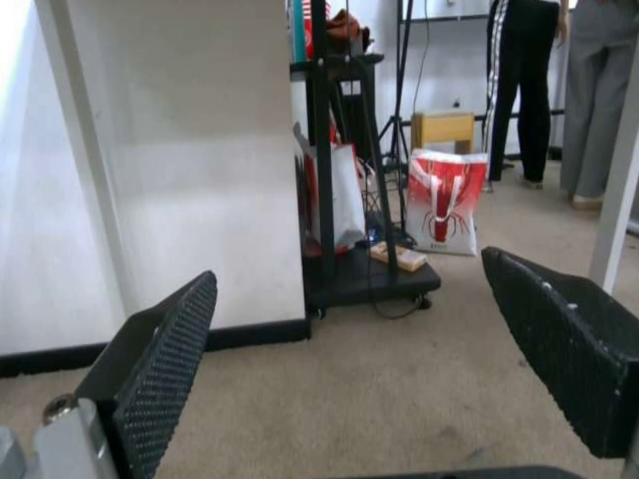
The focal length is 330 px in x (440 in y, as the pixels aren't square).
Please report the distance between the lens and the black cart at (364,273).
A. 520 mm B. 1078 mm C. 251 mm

B

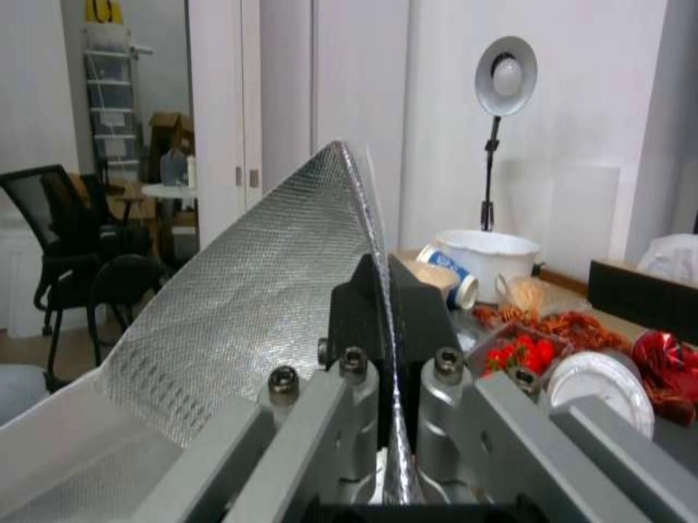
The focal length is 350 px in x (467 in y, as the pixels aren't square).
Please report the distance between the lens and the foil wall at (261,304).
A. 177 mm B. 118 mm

A

